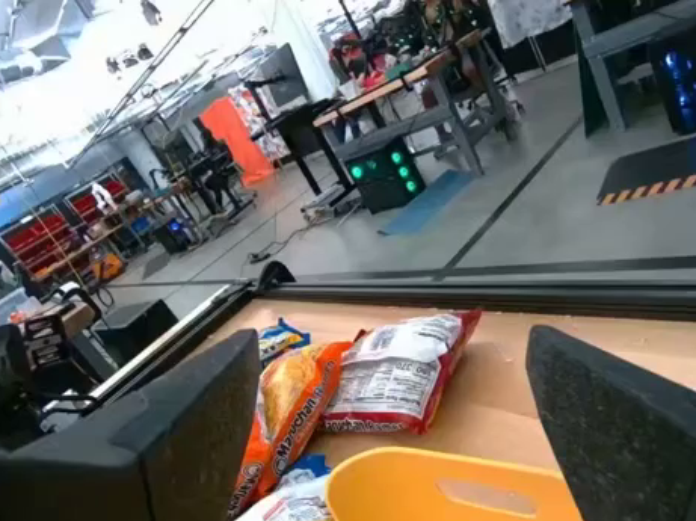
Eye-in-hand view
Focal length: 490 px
In its own frame, the gripper should go toward the yellow bin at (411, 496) by 1.8 cm to the right and 11.3 cm down.
The three-part move needed to put the fingertips on the orange Maruchan noodle packet at (299, 376) is 5.0 cm to the left, 17.2 cm down and 25.7 cm forward.
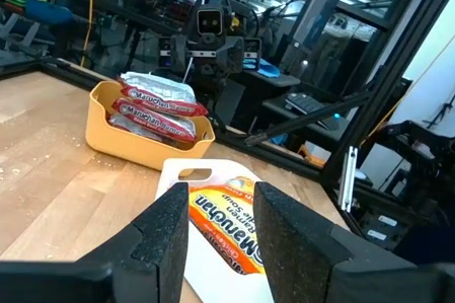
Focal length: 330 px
In its own frame, the gripper should go toward the orange Maruchan noodle packet at (221, 214) by 2.1 cm to the right and 13.0 cm down.
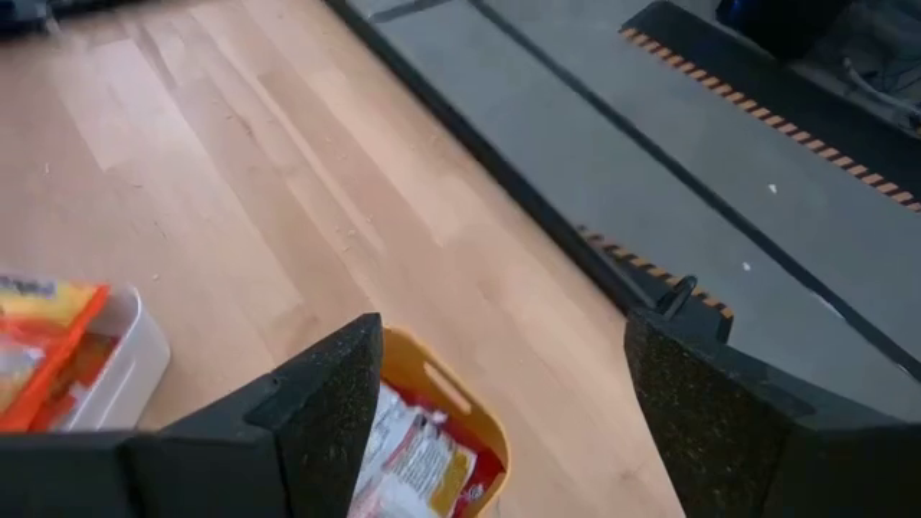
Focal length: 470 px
In its own frame, the gripper should go toward the orange bin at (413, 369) by 4.5 cm to the left and 14.8 cm down.
